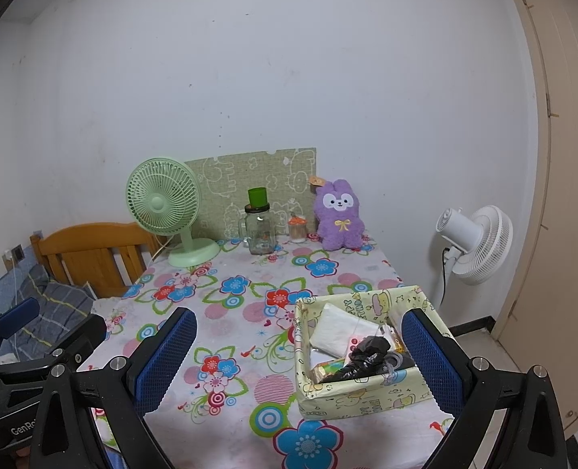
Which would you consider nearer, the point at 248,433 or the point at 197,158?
the point at 248,433

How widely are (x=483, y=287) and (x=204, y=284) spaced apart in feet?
4.179

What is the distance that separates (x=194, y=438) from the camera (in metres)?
0.226

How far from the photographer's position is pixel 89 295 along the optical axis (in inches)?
33.10

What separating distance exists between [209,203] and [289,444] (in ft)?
2.401

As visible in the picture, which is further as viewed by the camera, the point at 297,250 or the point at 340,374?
the point at 297,250

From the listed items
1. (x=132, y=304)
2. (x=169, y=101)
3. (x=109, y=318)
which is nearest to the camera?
(x=109, y=318)

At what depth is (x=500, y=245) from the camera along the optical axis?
539 mm

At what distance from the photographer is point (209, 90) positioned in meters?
0.655

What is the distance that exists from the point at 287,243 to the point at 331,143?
34.1 cm

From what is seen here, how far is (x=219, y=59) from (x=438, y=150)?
79.3cm

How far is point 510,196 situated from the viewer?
0.766 meters

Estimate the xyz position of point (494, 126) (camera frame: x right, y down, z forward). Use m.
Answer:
(0.812, -0.438, 0.662)

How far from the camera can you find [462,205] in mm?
795

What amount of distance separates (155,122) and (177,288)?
54.9 cm

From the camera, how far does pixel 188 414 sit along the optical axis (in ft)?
0.859

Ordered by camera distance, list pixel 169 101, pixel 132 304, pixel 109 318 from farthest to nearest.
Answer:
pixel 169 101 → pixel 132 304 → pixel 109 318

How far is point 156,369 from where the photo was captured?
6.9 cm

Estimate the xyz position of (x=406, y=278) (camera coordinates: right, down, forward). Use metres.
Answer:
(0.475, 0.176, 0.915)

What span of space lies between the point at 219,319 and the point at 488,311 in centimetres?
143.7

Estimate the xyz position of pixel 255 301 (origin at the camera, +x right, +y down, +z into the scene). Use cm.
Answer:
(-7.2, 14.2, 51.3)

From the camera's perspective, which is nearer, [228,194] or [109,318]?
[109,318]

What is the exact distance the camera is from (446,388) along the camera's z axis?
6.0cm
